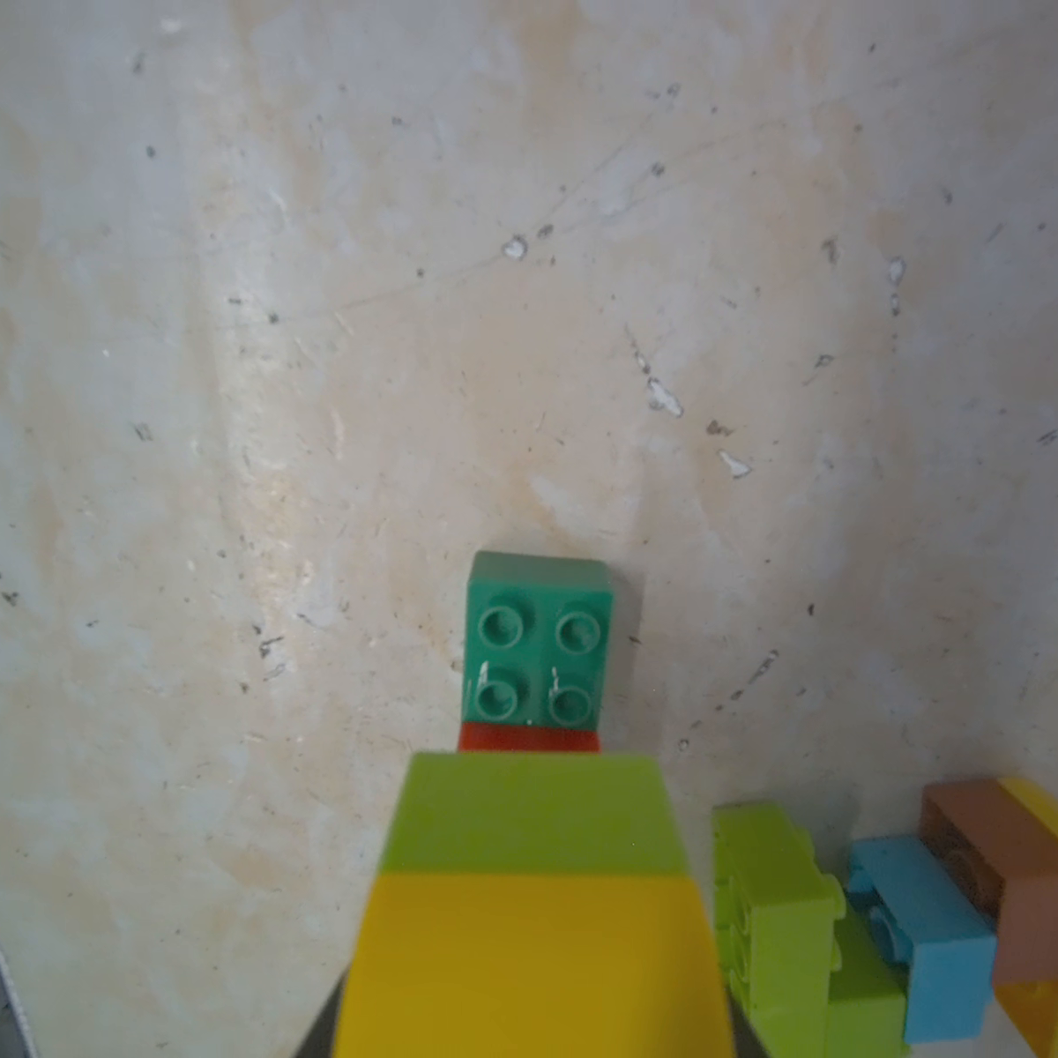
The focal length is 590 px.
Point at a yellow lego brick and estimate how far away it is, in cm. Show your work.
Location: (495, 964)
Edges: (352, 965), (716, 965)
Apparent span = 716 - 352 = 364 px
True span ~ 3.7 cm
Distance from the camera = focal length * true span / apparent span = 590 * 3.7 / 364 = 6.0 cm
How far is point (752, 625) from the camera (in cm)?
14.8
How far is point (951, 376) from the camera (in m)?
0.131
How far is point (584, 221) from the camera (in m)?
0.122
